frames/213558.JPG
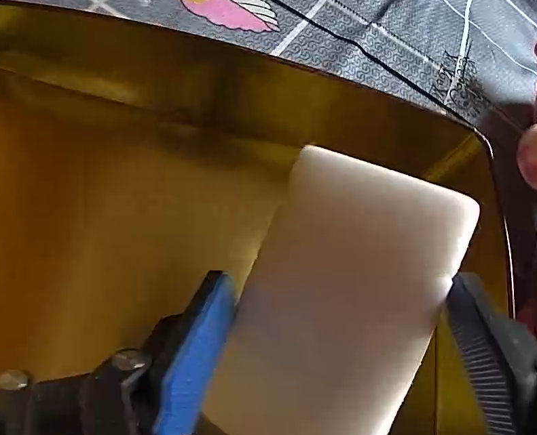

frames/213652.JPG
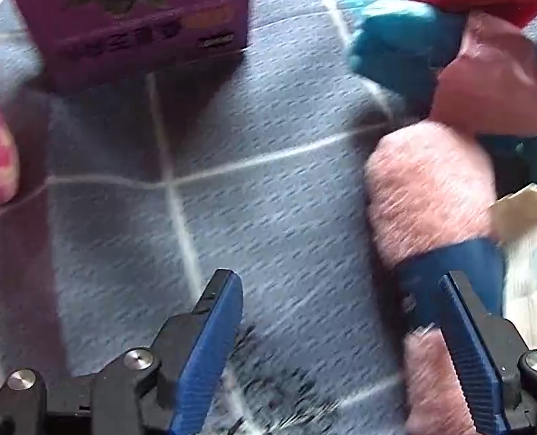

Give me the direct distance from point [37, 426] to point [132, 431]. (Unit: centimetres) Just about 2.1 centimeters.
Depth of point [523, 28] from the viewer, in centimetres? 13.9 centimeters from the camera.
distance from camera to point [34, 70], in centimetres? 18.3 centimeters from the camera.
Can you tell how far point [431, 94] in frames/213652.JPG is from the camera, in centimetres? Around 16.3 centimeters.
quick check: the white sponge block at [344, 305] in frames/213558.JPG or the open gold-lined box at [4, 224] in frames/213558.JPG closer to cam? Looks like the white sponge block.
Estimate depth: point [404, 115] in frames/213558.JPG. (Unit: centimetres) Somewhere near 17.0 centimeters.
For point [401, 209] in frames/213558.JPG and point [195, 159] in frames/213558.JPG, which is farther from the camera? Point [195, 159] in frames/213558.JPG is further.
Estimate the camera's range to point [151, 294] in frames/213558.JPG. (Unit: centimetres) Somewhere near 16.2 centimeters.
